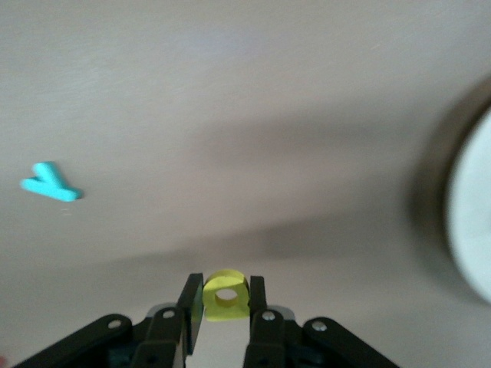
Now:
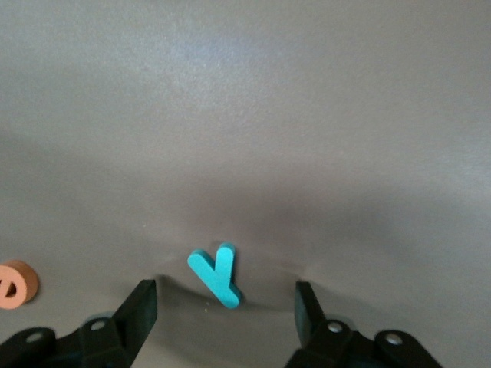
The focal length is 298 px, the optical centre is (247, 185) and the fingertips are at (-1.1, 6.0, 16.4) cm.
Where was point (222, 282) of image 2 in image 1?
[54, 187]
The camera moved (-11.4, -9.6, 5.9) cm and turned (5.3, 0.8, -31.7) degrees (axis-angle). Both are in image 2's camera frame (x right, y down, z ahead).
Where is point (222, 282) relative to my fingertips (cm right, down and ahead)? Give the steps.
In image 1: (54, 187)
Lens distortion: small
Corrected for the turn = (54, 187) rotated by (-5.3, -0.8, 31.7) degrees = (71, 111)
Shift in y = 111 - 282 = -171 px
Pixels from centre = 111 - 185 = -74 px
Depth = (focal length * move down - pixels from centre * move ahead) / shift = (298 * (-9.6) - (-74) * 5.9) / (-171) = (-2860.8 - (-436.6)) / (-171) = -2424.2 / (-171) = 14.2 cm
Right of the camera = (x - centre x) * depth / focal length = (222 - 247) * 14.2 / 298 = -1.2 cm
Down from the camera = (y - centre y) * depth / focal length = (282 - 185) * 14.2 / 298 = 4.6 cm
From the fingertips = (right, down, depth) - fingertips = (-1.2, 4.6, 14.2) - (-1.1, 6.0, 16.4) = (-0.1, -1.4, -2.2) cm
Between the fingers? maybe
